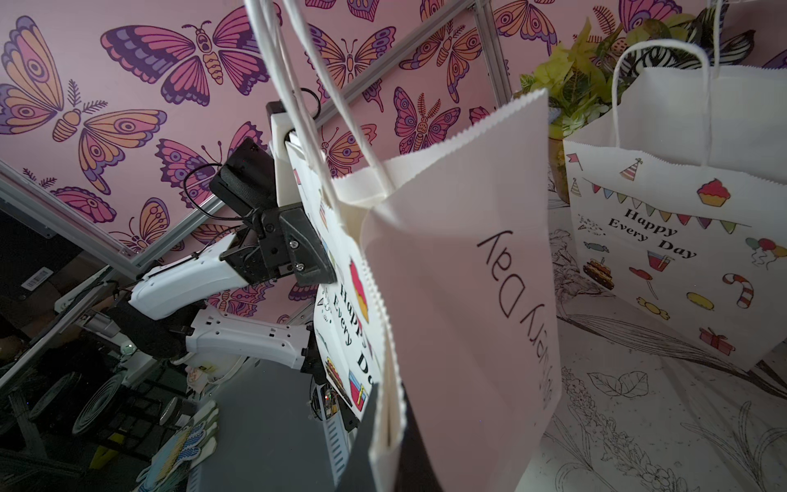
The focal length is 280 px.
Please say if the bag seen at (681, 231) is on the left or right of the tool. right
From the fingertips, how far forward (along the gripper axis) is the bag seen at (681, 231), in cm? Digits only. 19.6
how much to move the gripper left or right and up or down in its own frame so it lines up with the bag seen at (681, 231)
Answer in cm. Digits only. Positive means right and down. (29.9, 2.9)
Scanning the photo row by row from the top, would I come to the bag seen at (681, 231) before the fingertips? yes
